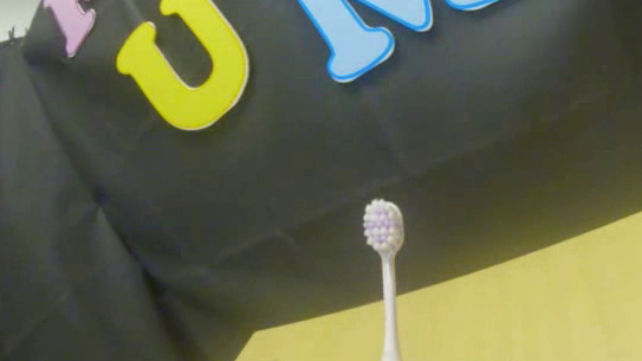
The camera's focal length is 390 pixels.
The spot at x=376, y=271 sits 0.642 m from the camera.
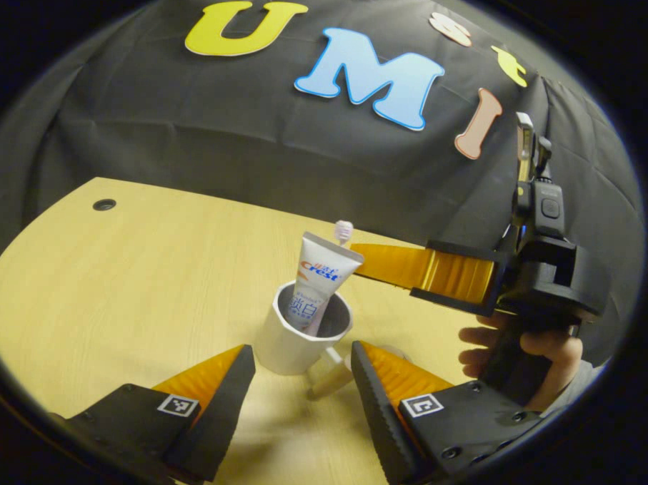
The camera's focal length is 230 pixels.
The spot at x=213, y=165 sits 0.525 m from the camera.
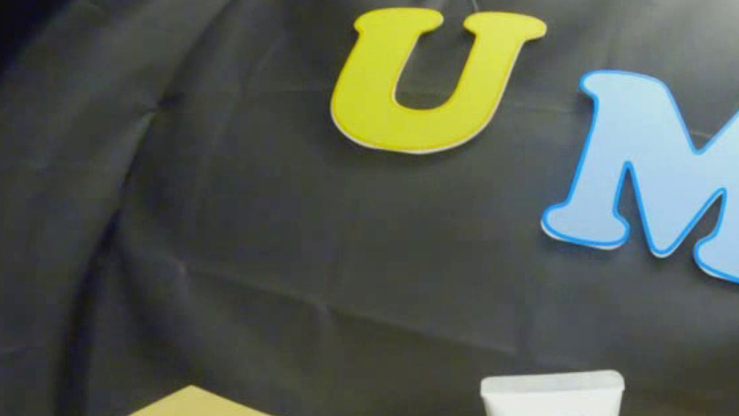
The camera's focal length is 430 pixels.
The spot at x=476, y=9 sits 0.657 m from the camera.
